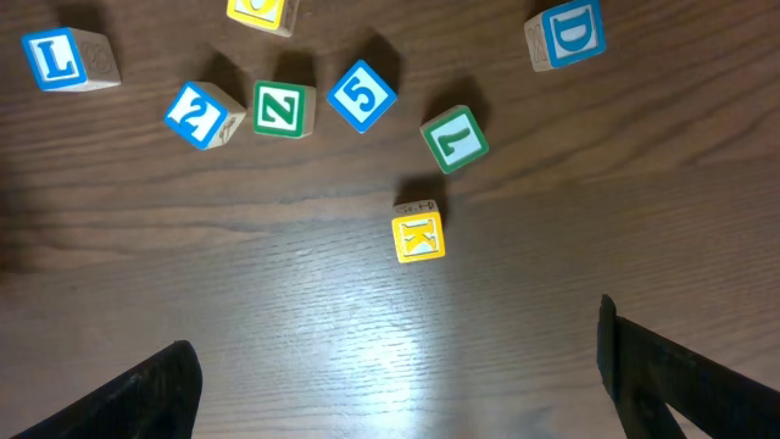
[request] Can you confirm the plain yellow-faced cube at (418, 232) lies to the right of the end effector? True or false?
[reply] true
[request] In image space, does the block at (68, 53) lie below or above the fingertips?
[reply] above
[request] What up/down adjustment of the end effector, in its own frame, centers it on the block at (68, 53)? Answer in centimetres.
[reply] up 6.4cm
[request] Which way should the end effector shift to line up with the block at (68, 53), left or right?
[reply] left
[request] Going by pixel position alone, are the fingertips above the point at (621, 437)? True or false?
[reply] true
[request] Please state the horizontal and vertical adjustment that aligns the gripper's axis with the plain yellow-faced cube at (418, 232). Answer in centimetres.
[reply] right 1.9cm, down 4.0cm
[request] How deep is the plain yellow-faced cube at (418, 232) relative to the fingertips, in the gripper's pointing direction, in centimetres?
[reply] approximately 14.9cm
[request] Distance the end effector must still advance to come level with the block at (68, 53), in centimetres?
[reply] approximately 16.8cm
